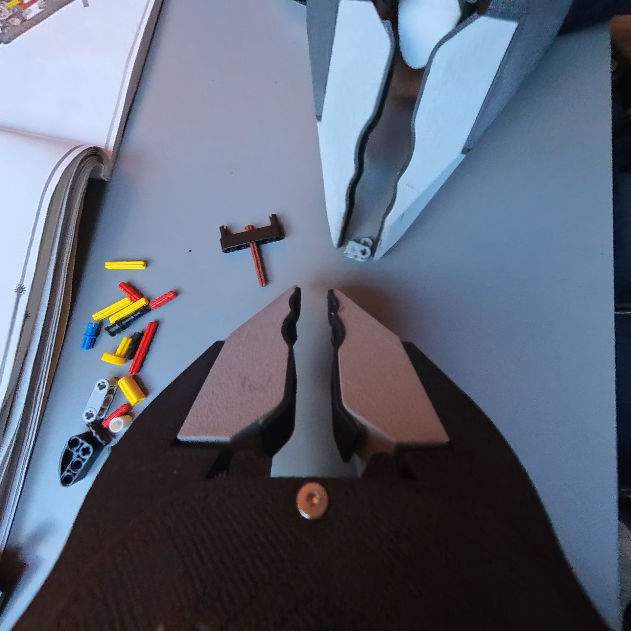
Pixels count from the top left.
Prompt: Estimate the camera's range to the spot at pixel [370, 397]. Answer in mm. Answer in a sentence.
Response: The depth is 75 mm.

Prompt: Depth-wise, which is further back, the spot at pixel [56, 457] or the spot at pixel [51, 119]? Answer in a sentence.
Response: The spot at pixel [51, 119] is the more distant one.

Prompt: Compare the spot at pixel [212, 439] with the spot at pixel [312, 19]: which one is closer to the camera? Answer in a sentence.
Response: That's the spot at pixel [212, 439].

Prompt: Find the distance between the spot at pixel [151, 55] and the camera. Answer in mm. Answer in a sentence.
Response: That's 191 mm.

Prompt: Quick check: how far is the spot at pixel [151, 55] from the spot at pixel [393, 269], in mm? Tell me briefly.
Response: 232 mm or so.

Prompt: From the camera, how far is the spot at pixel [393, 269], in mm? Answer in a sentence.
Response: The depth is 167 mm.

